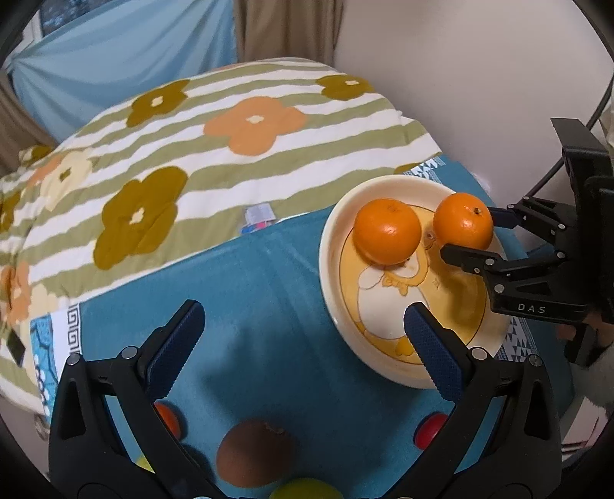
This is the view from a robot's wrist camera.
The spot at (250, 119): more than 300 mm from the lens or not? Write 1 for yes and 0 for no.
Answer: 1
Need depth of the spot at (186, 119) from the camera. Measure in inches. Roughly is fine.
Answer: 24 in.
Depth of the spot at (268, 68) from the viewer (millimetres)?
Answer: 774 mm.
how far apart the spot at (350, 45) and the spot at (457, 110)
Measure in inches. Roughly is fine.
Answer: 25 in.
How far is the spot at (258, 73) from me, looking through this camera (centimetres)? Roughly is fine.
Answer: 74 cm.
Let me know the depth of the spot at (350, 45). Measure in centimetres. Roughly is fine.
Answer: 88 cm.
